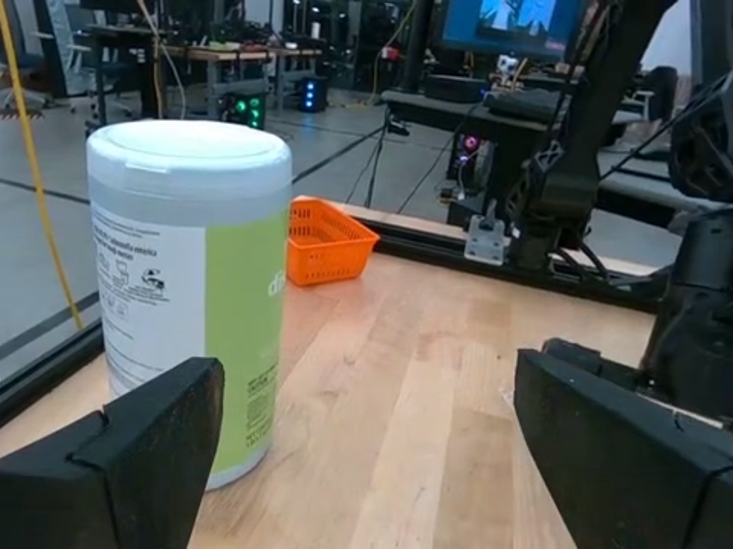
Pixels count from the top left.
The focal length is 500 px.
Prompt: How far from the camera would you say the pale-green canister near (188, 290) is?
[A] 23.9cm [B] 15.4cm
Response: A

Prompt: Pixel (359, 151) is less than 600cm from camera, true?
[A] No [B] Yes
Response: B

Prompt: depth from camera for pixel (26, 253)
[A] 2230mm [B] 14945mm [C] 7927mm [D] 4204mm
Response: A

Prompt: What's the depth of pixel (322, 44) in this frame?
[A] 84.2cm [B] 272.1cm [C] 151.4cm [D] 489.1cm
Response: D

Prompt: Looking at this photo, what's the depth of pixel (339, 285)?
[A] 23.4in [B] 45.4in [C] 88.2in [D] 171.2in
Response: A

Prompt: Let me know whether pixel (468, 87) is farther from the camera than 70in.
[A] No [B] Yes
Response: A

